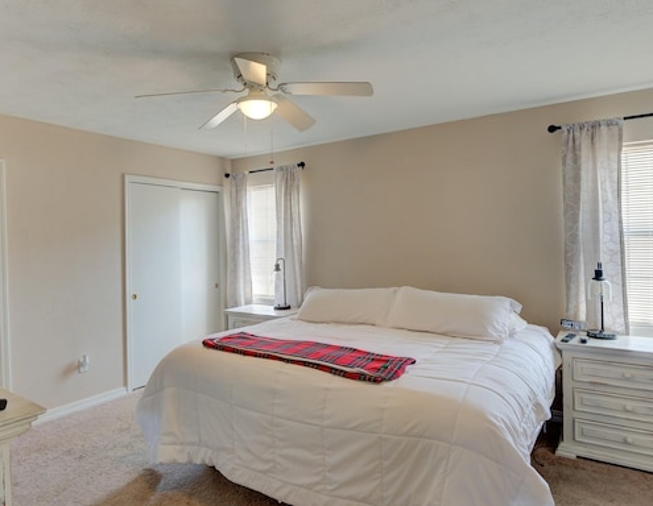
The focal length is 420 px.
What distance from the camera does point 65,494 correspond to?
8.29 ft

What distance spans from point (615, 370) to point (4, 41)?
3900mm

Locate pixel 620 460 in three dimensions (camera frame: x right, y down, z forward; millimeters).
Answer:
(1823, 1283, 2577)

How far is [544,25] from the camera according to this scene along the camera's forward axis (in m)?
2.01

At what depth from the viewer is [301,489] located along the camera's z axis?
2.05 meters

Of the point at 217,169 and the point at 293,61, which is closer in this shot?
the point at 293,61

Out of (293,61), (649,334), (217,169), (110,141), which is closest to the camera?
(293,61)

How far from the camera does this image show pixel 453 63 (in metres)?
2.46

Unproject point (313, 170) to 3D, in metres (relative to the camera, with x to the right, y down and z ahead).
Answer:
(-0.13, -0.88, 4.49)

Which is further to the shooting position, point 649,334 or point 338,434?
point 649,334

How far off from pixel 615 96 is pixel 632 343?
5.75 ft

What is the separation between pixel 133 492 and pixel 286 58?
8.63ft

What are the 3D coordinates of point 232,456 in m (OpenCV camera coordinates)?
(-0.50, 1.09, 2.32)

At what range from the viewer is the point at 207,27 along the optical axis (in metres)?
2.02

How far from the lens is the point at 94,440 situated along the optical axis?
320cm

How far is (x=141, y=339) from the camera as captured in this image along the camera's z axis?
14.2 ft

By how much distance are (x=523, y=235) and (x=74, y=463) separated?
3602 mm

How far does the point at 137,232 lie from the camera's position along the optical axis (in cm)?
429

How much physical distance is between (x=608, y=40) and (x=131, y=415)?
426 cm

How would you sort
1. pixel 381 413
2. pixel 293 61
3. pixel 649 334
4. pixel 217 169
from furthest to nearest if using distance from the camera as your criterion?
pixel 217 169 → pixel 649 334 → pixel 293 61 → pixel 381 413

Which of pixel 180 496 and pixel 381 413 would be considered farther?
pixel 180 496

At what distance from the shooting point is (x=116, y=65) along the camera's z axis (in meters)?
2.44

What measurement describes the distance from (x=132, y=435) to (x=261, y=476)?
156 centimetres
